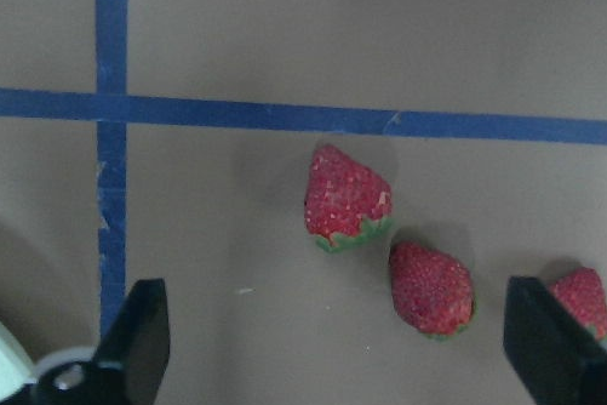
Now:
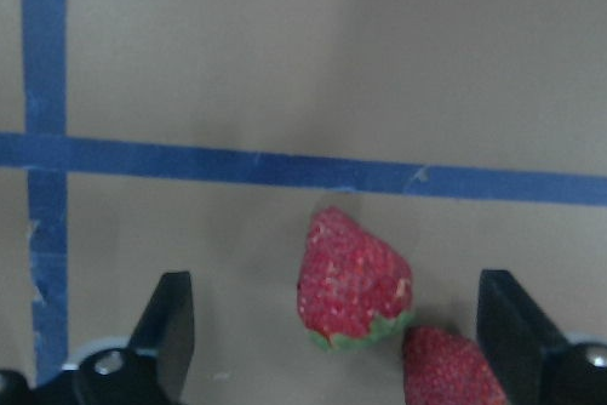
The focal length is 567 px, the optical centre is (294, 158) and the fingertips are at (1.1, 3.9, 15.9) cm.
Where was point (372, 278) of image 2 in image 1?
[360, 191]
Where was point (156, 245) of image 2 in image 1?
[196, 178]
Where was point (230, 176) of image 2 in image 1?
[250, 123]
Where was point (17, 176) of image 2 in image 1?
[89, 127]
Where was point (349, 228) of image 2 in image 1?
[342, 158]
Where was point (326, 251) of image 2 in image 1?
[325, 174]
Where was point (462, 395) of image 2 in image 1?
[435, 288]
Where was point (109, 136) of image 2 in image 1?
[159, 94]
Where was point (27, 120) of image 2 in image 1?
[97, 83]
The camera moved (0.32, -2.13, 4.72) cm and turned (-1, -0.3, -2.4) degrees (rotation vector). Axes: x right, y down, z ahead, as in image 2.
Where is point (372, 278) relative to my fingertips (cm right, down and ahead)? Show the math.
In image 1: (360, 191)
Lens distortion: small
Corrected for the turn = (360, 191) rotated by (1, 0.3, 2.4) degrees = (362, 184)
Disparity in y = 184 - 278 = -94 px
Pixels from centre = 184 - 158 = 26 px
Depth = (focal length * move down - pixels from centre * move ahead) / disparity = (567 * (-2.13) - 26 * 4.72) / (-94) = (-1207.71 - 122.72) / (-94) = -1330.43 / (-94) = 14.2 cm
Right of the camera = (x - centre x) * depth / focal length = (372 - 294) * 14.2 / 567 = 2.0 cm
Down from the camera = (y - centre y) * depth / focal length = (278 - 158) * 14.2 / 567 = 3.0 cm
Offset = (right, down, depth) - fingertips = (2.0, 3.0, 14.2) - (1.1, 3.9, 15.9) = (0.9, -0.9, -1.7) cm
Between the fingers? maybe
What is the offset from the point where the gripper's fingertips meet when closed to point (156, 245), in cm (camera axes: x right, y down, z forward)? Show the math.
In image 1: (196, 178)
Lens distortion: small
Corrected for the turn = (196, 178) rotated by (1, 0.3, 2.4) degrees = (199, 164)
Disparity in y = 164 - 245 = -81 px
Pixels from centre = 164 - 158 = 6 px
Depth = (focal length * move down - pixels from centre * move ahead) / disparity = (567 * (-2.13) - 6 * 4.72) / (-81) = (-1207.71 - 28.32) / (-81) = -1236.03 / (-81) = 15.3 cm
Right of the camera = (x - centre x) * depth / focal length = (156 - 294) * 15.3 / 567 = -3.7 cm
Down from the camera = (y - centre y) * depth / focal length = (245 - 158) * 15.3 / 567 = 2.3 cm
Offset = (right, down, depth) - fingertips = (-3.7, 2.3, 15.3) - (1.1, 3.9, 15.9) = (-4.8, -1.6, -0.6) cm
Between the fingers? maybe
